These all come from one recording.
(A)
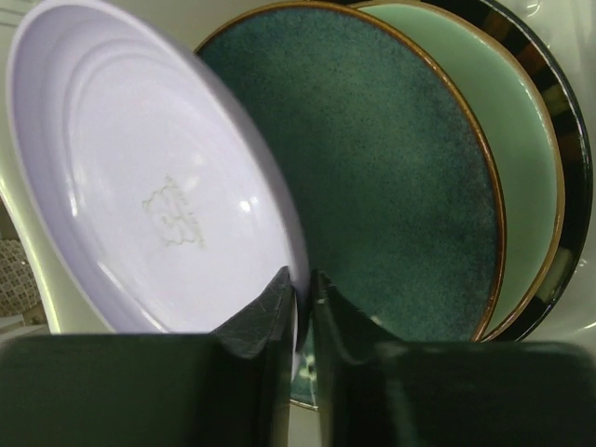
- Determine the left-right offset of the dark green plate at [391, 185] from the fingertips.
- 4.1 cm to the right
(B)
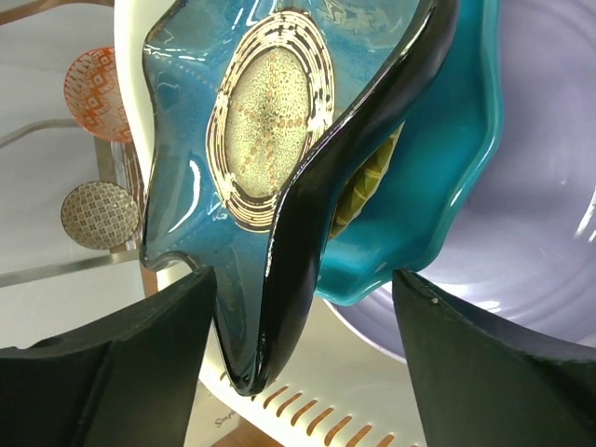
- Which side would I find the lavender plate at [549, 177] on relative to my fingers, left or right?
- right
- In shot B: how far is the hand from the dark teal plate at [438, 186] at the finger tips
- 6.5 cm
